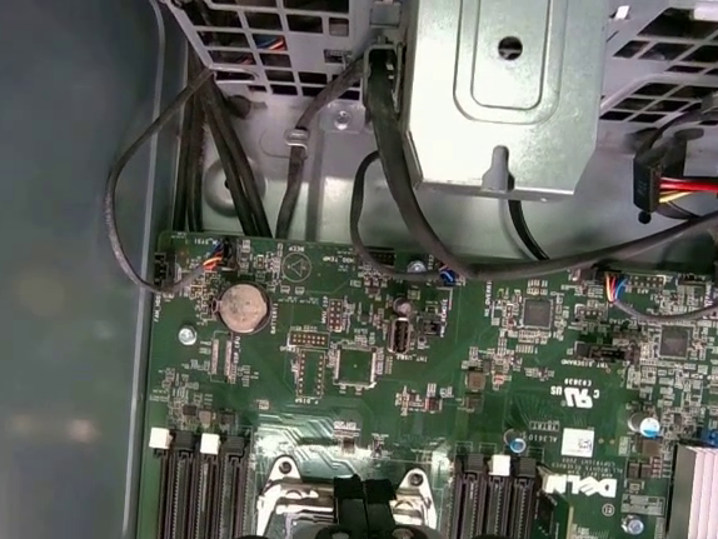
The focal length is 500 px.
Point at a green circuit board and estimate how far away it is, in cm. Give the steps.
Pixel: (367, 374)
Endpoints: (148, 382), (694, 442)
Apparent size = sqrt((694 - 148)**2 + (442 - 382)**2) = 549 px
Actual size ~ 23.3 cm
Distance from the camera = focal length * actual size / apparent size = 500 * 23.3 / 549 = 21.2 cm
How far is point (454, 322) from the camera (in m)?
0.208
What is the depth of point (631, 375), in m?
0.206
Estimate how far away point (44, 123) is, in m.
0.133
